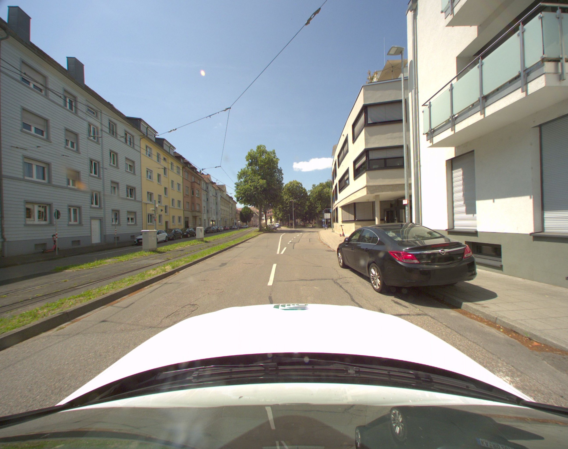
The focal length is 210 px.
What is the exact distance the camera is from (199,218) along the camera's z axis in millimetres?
51588

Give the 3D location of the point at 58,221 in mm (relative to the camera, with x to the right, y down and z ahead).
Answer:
(-17227, -123, 15947)

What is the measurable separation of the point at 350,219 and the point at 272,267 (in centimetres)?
1602

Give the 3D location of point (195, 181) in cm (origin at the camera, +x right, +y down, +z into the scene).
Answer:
(-2150, -962, 4925)

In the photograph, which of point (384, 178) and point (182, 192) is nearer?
point (384, 178)

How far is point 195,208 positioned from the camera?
46.4 metres

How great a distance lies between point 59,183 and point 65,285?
51.5 ft

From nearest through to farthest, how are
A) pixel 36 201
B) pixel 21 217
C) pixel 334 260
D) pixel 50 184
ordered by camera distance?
pixel 334 260 < pixel 21 217 < pixel 36 201 < pixel 50 184

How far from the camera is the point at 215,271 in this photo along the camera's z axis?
7351 millimetres

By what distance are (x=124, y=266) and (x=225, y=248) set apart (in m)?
6.13

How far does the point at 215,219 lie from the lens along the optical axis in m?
69.8

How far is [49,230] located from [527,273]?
82.0ft

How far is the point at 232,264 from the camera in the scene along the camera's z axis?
852 cm

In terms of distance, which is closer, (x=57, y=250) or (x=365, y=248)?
(x=365, y=248)

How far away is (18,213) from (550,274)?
24.3m

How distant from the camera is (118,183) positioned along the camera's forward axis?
22779 millimetres

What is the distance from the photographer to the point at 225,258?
1048 cm

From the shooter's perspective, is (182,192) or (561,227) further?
(182,192)

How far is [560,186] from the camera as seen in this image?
14.6 ft

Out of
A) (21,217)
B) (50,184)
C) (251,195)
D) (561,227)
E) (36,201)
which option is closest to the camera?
(561,227)

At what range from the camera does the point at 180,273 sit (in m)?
7.33

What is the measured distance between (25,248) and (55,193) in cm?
438

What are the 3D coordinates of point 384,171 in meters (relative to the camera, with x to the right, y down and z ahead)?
(6.50, -3.45, 14.32)
